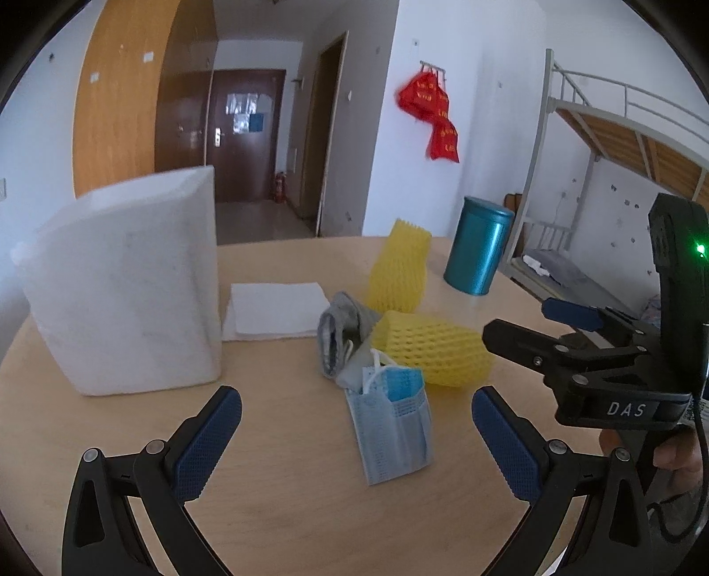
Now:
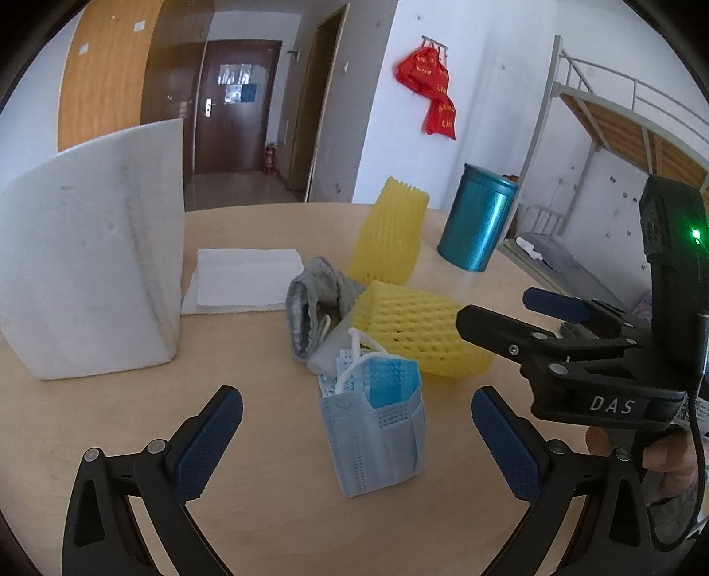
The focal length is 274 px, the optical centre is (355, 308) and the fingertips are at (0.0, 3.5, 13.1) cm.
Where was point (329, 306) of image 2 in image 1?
[351, 332]
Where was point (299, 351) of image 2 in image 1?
[328, 369]
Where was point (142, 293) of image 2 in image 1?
[197, 323]
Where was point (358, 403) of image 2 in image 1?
[380, 400]
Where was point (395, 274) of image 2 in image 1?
[405, 303]
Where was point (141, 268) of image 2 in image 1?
[199, 302]
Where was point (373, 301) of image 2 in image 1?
[388, 327]
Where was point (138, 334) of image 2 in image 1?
[191, 356]
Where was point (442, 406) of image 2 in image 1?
[447, 413]
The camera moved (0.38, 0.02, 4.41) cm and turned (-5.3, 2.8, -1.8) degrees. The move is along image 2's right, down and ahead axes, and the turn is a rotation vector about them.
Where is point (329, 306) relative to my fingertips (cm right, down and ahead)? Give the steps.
Match in image 1: (351, 332)
Lens distortion: small
Corrected for the turn = (351, 332) rotated by (5.3, -2.8, 1.8) degrees = (337, 306)
Disparity in x = 337 - 329 = 8 px, too small to triangulate
Depth ~ 21.1 cm
Right of the camera = (x - centre x) * depth / focal length = (329 - 355) * 21.1 / 274 = -2.0 cm
Down from the camera = (y - centre y) * depth / focal length = (306 - 308) * 21.1 / 274 = -0.2 cm
Offset = (right, down, depth) - fingertips = (-2.0, -0.2, 21.1) - (0.0, 3.5, 13.1) = (-2.0, -3.7, 8.0) cm
Between the fingers? no
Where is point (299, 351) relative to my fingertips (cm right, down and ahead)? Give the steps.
Match in image 1: (328, 369)
Lens distortion: too large to triangulate
Depth ~ 18.6 cm
Right of the camera = (x - centre x) * depth / focal length = (299 - 355) * 18.6 / 274 = -3.8 cm
Down from the camera = (y - centre y) * depth / focal length = (351 - 308) * 18.6 / 274 = 2.9 cm
Offset = (right, down, depth) - fingertips = (-3.8, 2.9, 18.6) - (0.0, 3.5, 13.1) = (-3.8, -0.6, 5.5) cm
Between the fingers? no
